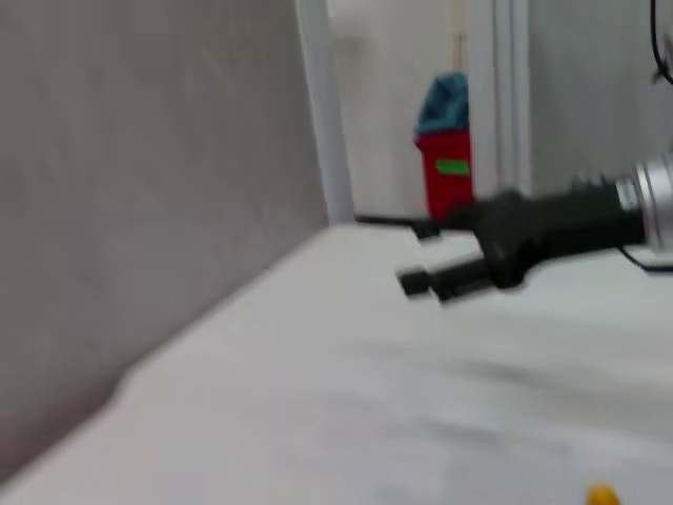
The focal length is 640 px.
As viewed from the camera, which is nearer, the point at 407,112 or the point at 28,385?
the point at 28,385

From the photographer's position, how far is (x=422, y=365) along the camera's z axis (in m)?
0.558

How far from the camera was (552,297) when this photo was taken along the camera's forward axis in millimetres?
637

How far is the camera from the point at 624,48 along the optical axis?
5.147 feet

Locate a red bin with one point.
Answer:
(447, 169)

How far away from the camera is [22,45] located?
19.73 inches

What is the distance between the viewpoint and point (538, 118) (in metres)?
1.741

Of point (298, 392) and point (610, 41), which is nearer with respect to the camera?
point (298, 392)

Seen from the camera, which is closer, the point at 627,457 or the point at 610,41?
the point at 627,457

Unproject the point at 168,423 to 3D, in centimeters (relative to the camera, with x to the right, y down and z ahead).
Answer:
(-13.2, 13.8, 52.9)

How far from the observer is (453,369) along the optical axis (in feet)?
1.796

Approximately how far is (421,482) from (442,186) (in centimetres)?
165.5

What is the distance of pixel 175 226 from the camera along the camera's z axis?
663mm

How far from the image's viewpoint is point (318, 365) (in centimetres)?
57.9

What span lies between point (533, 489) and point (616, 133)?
1464 millimetres

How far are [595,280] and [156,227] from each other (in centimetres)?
44.8

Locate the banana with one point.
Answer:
(599, 492)

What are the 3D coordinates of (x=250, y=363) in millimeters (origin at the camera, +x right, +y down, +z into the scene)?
(-74, 102, 601)

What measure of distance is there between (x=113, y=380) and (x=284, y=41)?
1.566 ft
